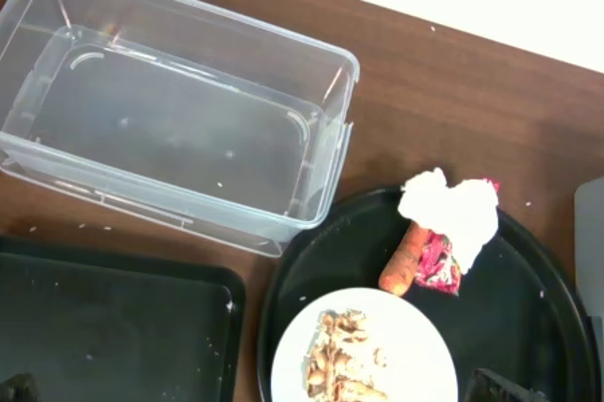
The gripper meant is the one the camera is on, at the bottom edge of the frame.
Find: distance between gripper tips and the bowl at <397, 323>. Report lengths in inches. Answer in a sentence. The Euclidean distance from the gripper fingertips to the bowl at <397, 323> is 15.2 inches.
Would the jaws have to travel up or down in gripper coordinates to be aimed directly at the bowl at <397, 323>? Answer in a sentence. In the tool frame, pointing straight at the bowl at <397, 323> requires the gripper to move down.
